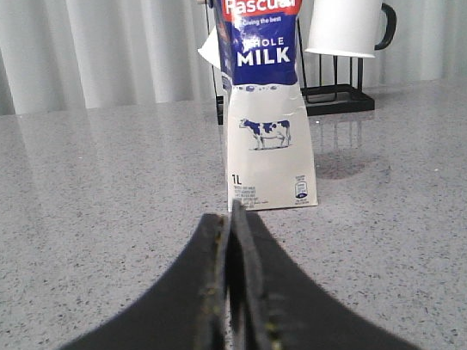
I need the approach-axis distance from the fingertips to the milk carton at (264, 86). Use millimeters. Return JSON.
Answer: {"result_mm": 203}
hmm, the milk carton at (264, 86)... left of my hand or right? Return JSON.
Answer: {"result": "right"}
